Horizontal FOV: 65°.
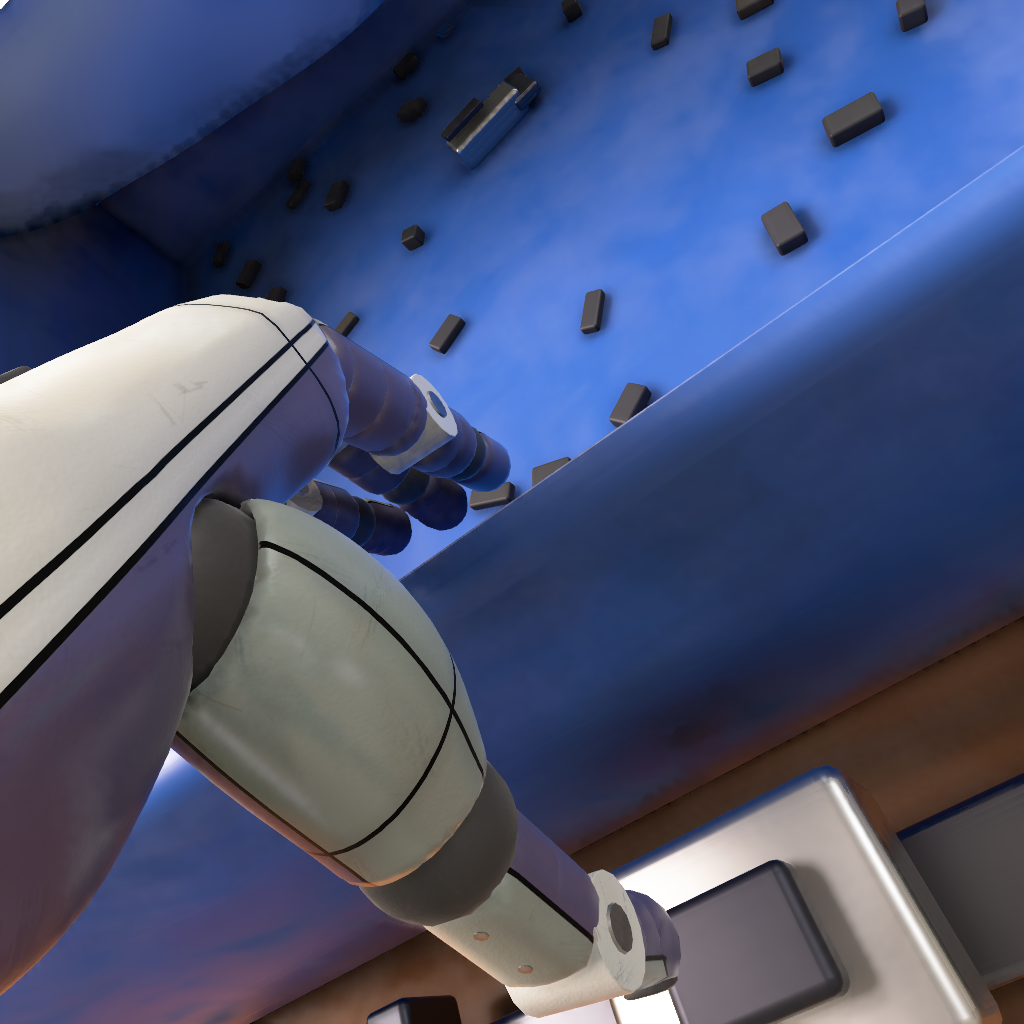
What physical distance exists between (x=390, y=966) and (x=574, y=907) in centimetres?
24.5

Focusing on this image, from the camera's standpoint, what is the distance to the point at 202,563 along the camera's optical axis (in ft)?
0.26

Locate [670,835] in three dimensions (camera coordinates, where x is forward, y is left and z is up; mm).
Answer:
(276, -55, -112)

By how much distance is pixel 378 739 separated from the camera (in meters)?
0.09

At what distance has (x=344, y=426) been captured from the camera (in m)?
0.12

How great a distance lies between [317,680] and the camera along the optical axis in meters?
0.08

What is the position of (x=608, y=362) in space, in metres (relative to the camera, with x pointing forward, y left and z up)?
(0.364, -0.044, 0.068)

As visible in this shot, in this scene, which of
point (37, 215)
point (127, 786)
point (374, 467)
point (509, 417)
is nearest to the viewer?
point (127, 786)

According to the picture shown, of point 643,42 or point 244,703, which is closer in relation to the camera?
point 244,703

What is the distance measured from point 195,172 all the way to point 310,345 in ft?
2.03

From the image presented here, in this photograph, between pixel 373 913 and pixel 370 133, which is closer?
pixel 373 913

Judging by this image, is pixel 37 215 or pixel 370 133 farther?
pixel 370 133

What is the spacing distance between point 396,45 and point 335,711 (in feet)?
2.15

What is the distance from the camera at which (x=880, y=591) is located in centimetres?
19.8

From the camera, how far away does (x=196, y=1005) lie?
0.29m

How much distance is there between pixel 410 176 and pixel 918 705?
449mm

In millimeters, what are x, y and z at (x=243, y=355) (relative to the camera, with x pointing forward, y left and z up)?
(101, 34, 20)

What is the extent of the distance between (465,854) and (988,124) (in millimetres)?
341

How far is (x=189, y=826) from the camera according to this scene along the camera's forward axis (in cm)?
18.4

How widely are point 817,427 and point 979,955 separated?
0.497 ft

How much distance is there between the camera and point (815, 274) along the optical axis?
12.67 inches

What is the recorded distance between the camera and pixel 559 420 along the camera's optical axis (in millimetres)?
366

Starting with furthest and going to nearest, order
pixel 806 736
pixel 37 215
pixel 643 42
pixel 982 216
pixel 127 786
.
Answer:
pixel 37 215
pixel 643 42
pixel 806 736
pixel 982 216
pixel 127 786
